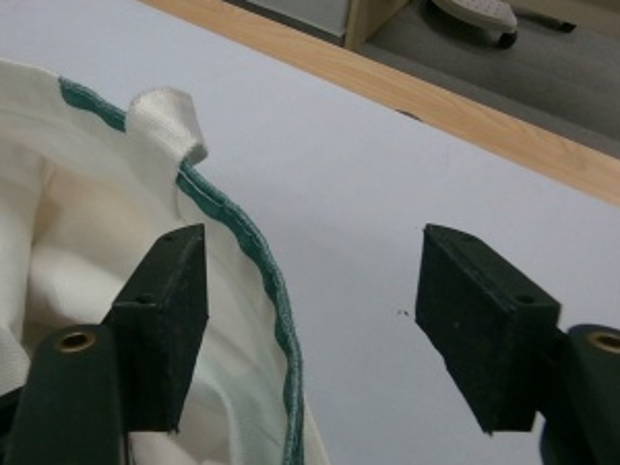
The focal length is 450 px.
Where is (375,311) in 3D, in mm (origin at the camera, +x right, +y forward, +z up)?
(39, 276, -47)

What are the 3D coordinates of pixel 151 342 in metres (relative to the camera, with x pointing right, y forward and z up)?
(-0.025, 0.069, -0.017)

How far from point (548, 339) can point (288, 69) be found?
1.302ft

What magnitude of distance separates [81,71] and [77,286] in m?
0.260

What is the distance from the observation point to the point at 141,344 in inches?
2.72

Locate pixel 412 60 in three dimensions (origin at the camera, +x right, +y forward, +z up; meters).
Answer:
(0.353, 1.588, 0.599)

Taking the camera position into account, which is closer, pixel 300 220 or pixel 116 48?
pixel 300 220

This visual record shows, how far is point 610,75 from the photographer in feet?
5.414

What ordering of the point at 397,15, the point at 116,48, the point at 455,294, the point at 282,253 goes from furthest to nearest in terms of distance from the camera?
the point at 397,15 → the point at 116,48 → the point at 282,253 → the point at 455,294

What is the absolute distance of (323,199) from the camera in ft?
1.074

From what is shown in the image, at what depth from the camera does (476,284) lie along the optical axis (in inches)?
3.17

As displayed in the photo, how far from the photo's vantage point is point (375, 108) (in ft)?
1.317

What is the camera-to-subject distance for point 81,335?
6.5 cm

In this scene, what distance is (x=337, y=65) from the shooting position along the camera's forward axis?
1.561 feet

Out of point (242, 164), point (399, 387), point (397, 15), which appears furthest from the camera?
point (397, 15)

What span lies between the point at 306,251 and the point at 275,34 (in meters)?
0.315

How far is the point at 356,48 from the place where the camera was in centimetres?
160.1

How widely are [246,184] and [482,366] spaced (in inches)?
10.45

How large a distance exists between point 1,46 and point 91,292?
33.3 centimetres

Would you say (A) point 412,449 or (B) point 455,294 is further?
(A) point 412,449

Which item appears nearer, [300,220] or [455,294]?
[455,294]

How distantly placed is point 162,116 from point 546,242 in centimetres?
29.0

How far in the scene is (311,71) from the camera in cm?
46.4
